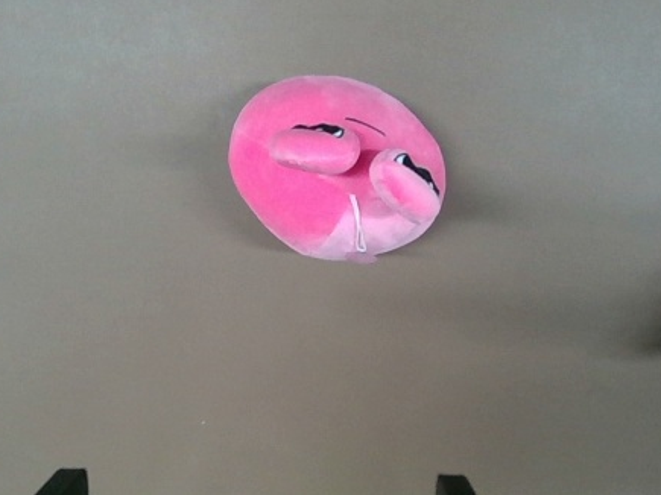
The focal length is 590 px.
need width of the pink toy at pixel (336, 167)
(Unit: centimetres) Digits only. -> 17.5
